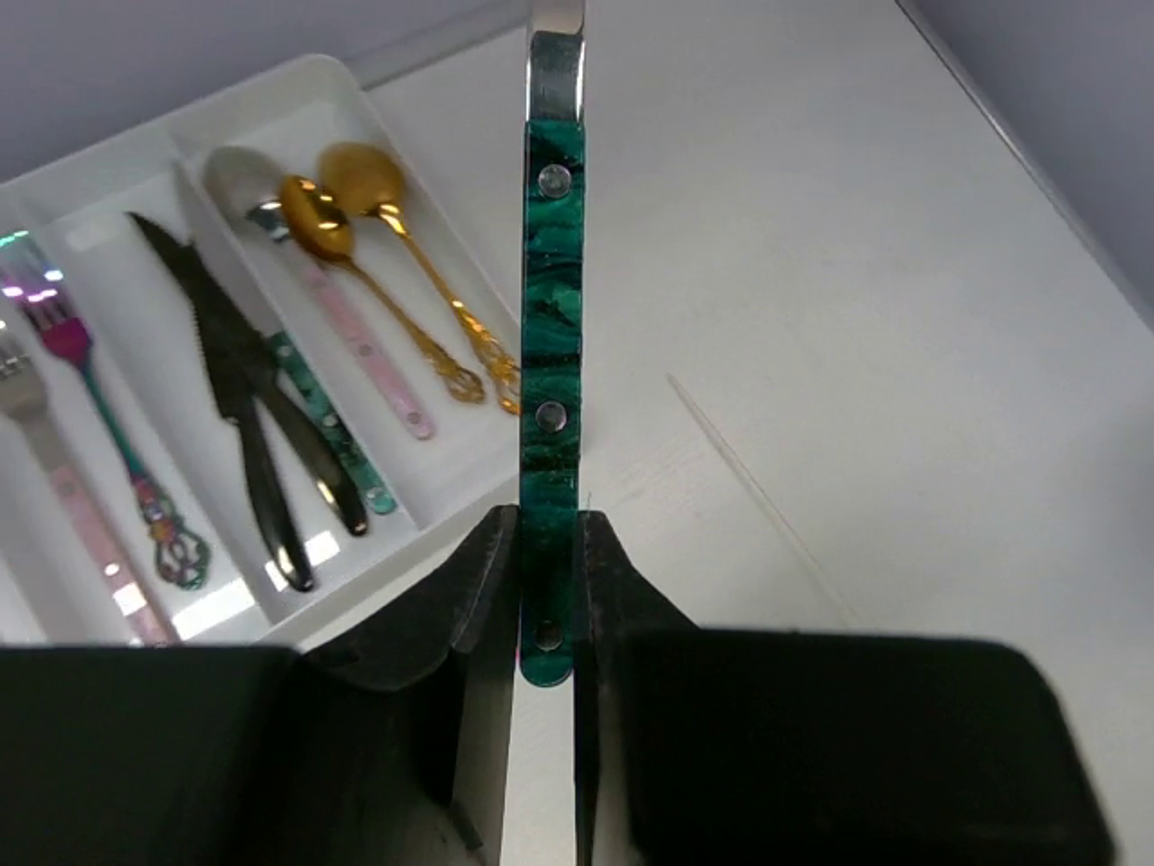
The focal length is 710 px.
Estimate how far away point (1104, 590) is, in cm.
42.6
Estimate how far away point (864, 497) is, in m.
0.417
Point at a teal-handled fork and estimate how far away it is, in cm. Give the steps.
Position in the image: (549, 325)
Edge pixels: (522, 351), (581, 352)
Apparent size = sqrt((581 - 522)**2 + (352 - 351)**2) = 59 px
Actual size ~ 1.1 cm
Depth = focal length * actual size / apparent size = 710 * 1.1 / 59 = 13.2 cm
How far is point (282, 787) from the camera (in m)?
0.037
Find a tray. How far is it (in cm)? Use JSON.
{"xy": [307, 83], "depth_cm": 39.6}
